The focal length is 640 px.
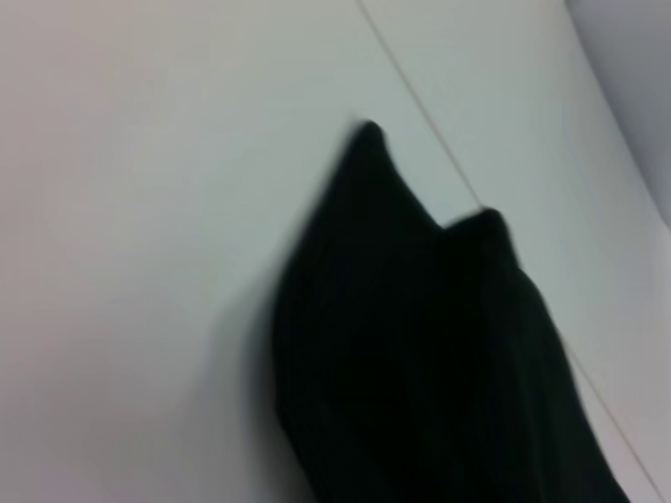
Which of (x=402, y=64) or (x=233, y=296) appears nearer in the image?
(x=233, y=296)

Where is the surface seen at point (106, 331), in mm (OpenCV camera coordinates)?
(-54, 19, 156)

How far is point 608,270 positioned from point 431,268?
1.188ft

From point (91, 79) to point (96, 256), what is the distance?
0.170ft

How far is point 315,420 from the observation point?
20.3 cm

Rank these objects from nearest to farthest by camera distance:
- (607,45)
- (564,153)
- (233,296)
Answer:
(233,296)
(564,153)
(607,45)

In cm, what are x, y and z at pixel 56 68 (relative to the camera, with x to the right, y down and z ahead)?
(-7.1, -4.9, 16.9)

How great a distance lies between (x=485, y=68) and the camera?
0.47 metres

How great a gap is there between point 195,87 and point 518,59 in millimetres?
425

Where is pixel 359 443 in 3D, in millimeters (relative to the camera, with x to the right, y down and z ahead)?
(11, 64, 218)

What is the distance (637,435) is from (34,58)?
0.51 m

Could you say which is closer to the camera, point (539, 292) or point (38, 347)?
point (38, 347)

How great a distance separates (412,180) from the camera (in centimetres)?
32.2

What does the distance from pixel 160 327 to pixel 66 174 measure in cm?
4.6

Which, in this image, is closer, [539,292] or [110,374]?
[110,374]

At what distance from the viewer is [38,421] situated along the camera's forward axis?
13.7 cm

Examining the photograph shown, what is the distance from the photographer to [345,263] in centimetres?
24.8

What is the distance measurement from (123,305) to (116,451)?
0.117 ft

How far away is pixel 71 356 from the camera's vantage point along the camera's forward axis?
0.483 ft

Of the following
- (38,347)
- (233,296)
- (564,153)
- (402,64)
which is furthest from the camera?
(564,153)

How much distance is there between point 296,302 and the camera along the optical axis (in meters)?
0.22

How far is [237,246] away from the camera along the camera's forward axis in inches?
8.01

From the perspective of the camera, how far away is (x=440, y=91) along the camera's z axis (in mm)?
388
